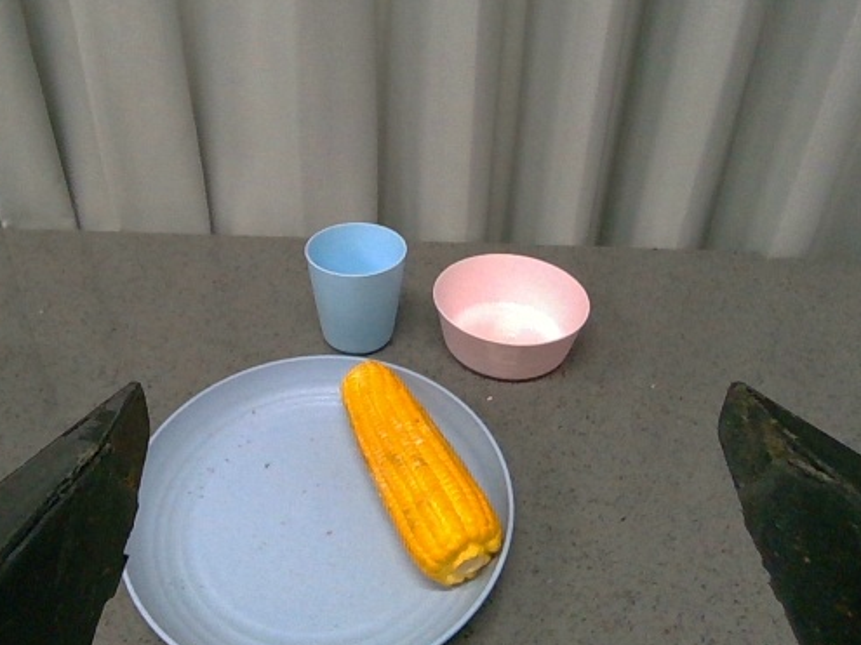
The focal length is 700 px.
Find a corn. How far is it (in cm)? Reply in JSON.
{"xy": [446, 522], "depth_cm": 35.9}
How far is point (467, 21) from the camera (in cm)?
59.3
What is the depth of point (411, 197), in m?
0.700
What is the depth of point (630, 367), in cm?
53.2
